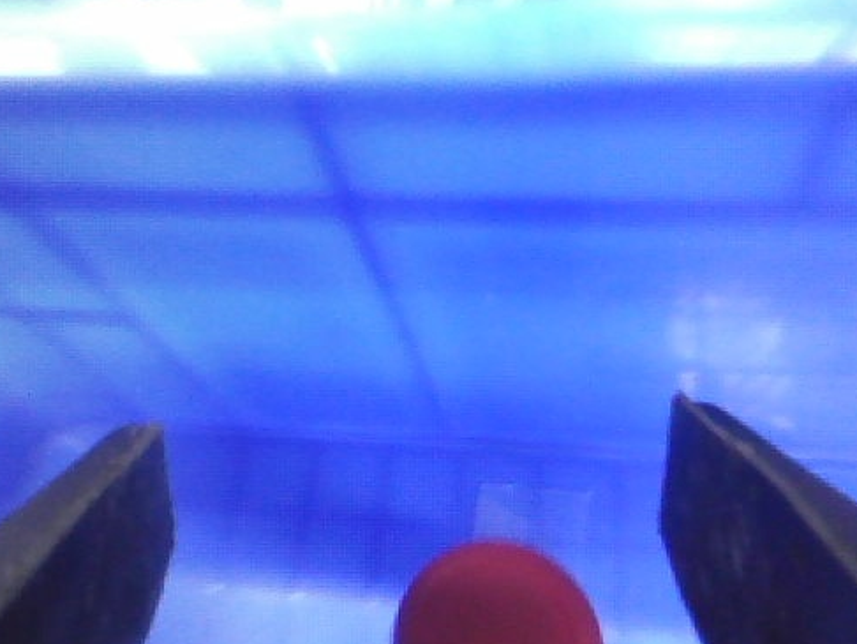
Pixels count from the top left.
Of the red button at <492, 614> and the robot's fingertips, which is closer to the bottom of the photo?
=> the red button at <492, 614>
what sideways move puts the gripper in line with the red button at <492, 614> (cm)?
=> 1.5 right
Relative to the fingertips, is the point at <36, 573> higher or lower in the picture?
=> lower
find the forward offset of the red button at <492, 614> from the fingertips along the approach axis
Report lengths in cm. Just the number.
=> 2.8
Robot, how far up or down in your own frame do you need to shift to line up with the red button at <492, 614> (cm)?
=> 5.0 down
